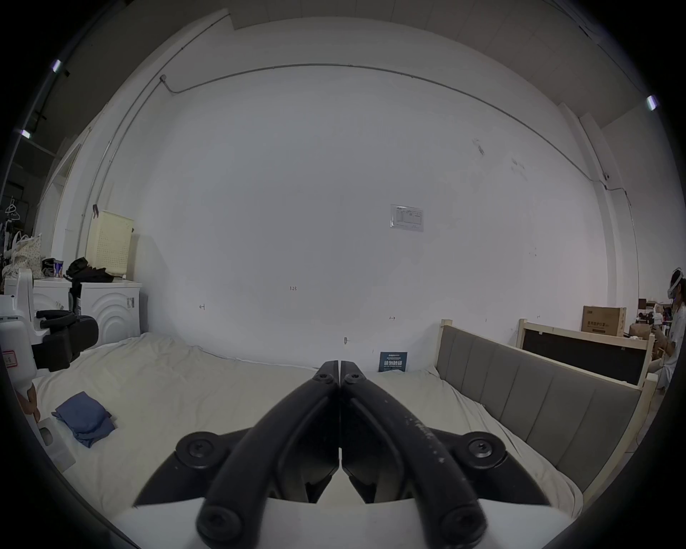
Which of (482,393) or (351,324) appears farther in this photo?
(351,324)

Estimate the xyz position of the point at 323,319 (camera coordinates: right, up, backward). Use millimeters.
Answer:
(-118, -264, -1186)

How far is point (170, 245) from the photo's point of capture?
1171 mm

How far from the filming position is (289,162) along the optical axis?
4.037 ft

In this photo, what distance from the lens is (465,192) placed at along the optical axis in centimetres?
127.4

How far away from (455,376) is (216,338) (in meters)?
1.453

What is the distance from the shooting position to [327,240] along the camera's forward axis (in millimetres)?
1214

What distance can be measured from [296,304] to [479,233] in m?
1.376

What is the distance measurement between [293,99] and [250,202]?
1010mm

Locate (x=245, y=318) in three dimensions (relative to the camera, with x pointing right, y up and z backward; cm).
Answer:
(-61.4, -27.2, -116.6)

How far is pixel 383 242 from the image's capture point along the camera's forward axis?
1.228 m

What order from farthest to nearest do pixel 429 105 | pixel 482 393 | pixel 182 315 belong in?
1. pixel 429 105
2. pixel 182 315
3. pixel 482 393

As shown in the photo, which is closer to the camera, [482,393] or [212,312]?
[482,393]

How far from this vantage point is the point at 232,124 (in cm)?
123.1

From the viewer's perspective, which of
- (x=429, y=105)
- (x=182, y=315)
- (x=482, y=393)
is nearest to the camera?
(x=482, y=393)

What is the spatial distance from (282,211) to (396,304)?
3.014ft

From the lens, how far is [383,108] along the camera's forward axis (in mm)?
1283

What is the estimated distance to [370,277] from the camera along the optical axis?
121.2 cm

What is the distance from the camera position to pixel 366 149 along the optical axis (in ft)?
4.121

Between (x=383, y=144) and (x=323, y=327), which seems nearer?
(x=323, y=327)

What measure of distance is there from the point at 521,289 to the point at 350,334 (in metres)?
1.458

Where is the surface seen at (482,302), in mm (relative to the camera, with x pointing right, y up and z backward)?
(1005, -201, -1232)

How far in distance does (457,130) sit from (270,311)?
2089 millimetres
